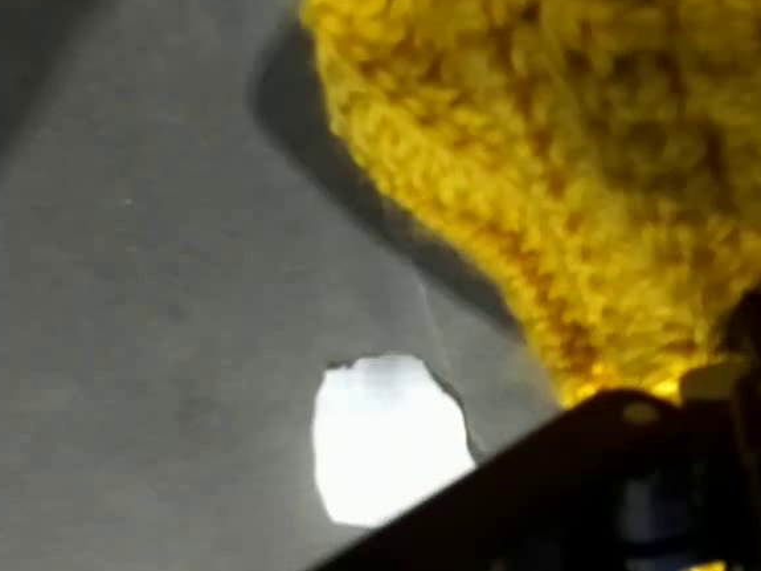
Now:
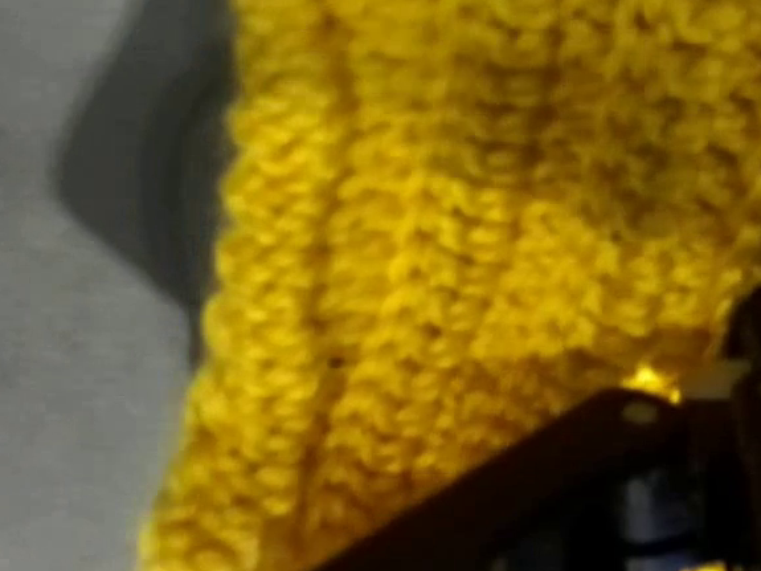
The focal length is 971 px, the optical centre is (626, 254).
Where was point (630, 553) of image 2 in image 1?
on the gripper
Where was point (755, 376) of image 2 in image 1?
on the gripper
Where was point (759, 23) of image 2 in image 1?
out of view
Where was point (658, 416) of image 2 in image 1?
on the gripper
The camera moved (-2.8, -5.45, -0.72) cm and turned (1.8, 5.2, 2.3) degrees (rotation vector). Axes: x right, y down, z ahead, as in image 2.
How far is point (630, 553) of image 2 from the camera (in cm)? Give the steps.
Match in image 1: it moves with the camera, so can't triangulate
Depth by eye ≈ 12.1 cm
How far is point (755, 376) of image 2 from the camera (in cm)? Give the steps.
Match in image 1: it moves with the camera, so can't triangulate
Depth by eye ≈ 13.4 cm
